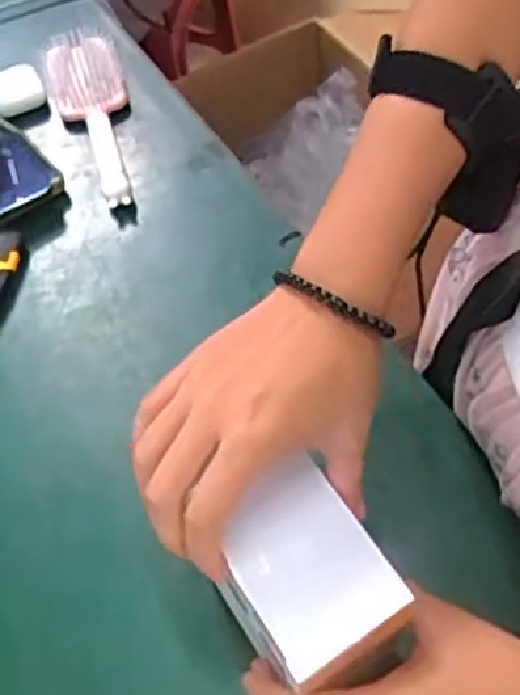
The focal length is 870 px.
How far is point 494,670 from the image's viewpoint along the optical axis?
0.393 metres

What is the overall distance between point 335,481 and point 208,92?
946 mm

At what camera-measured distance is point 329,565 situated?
0.396 metres

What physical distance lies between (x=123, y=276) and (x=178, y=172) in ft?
0.327

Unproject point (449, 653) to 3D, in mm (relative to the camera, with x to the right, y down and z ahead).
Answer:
(85, 135, 401)

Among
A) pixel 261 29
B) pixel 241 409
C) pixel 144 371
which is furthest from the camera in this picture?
pixel 261 29

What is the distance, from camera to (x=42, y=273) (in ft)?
2.007

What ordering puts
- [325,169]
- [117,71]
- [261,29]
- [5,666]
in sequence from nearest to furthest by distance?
[5,666], [117,71], [325,169], [261,29]

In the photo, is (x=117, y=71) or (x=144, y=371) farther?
(x=117, y=71)

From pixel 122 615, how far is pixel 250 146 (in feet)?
3.148

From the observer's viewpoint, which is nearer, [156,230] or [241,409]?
[241,409]

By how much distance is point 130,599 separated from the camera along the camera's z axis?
51.4cm

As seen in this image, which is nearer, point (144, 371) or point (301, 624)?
point (301, 624)

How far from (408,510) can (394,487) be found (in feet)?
0.050

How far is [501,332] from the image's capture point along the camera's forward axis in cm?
41.4

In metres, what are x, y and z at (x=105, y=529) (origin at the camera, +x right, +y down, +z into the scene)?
(-0.093, 0.108, 0.532)

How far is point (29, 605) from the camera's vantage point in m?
0.510

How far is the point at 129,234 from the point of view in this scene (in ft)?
2.050

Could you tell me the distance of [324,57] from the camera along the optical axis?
129.7 centimetres

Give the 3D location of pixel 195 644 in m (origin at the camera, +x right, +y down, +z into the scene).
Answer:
(-0.036, 0.166, 0.504)

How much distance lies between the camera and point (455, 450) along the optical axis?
1.756 ft

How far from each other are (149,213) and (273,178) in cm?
66.2

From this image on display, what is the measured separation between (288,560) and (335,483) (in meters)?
0.040
